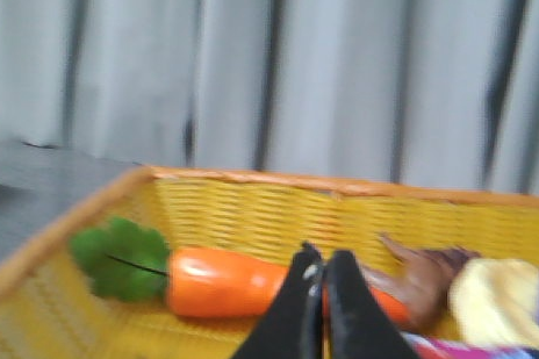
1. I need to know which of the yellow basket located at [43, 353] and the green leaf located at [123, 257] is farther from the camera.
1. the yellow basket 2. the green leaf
2.
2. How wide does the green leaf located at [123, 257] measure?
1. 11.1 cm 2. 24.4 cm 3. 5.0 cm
3.
